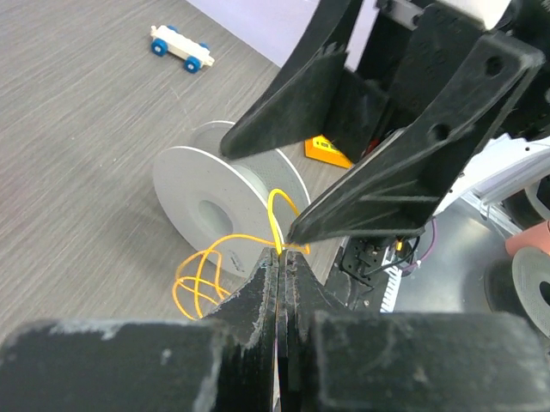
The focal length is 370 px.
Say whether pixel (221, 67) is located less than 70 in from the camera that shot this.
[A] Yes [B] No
[A] Yes
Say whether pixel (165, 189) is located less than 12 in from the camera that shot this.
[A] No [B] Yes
[A] No
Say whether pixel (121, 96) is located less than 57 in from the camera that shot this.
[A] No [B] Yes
[B] Yes
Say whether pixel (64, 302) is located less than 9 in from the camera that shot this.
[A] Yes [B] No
[B] No
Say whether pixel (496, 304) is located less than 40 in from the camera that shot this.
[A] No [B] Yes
[B] Yes
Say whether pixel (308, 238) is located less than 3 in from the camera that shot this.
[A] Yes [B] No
[B] No
